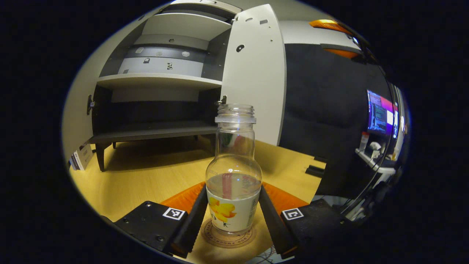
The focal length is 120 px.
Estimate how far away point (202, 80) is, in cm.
34.0
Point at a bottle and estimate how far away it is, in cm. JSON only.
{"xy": [233, 173], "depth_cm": 9.8}
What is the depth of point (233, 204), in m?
0.09
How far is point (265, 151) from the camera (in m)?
0.61
